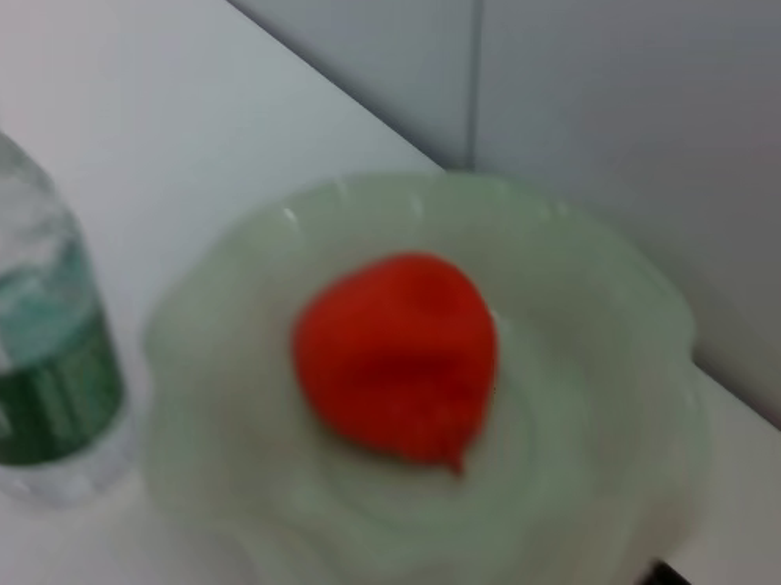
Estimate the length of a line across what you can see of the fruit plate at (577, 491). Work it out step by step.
Real span ≈ 21.1 cm
Edges: (154, 378), (697, 378)
Span in the image = 697 − 154 = 543 px
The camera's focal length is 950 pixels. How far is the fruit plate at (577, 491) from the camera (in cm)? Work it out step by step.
Distance from the camera = focal length × real span / span in the image = 950 × 21.1 / 543 = 36.9 cm
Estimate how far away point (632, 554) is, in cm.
35.8
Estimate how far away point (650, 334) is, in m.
0.395
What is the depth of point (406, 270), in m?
0.377
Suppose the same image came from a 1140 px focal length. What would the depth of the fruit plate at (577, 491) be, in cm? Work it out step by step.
Distance from the camera = focal length × real span / span in the image = 1140 × 21.1 / 543 = 44.3 cm
